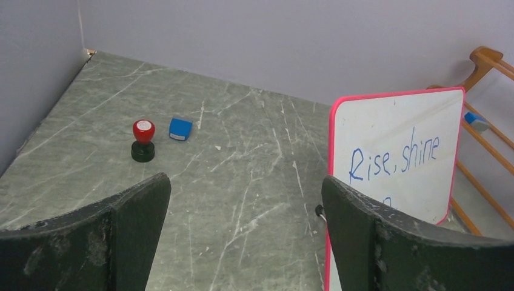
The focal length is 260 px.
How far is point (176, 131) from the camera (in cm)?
53.2
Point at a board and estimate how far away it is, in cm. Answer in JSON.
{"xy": [395, 130], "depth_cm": 40.0}
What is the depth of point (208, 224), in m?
0.434
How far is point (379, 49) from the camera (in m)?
0.716
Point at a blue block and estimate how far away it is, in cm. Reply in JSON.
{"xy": [180, 124], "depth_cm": 54.5}
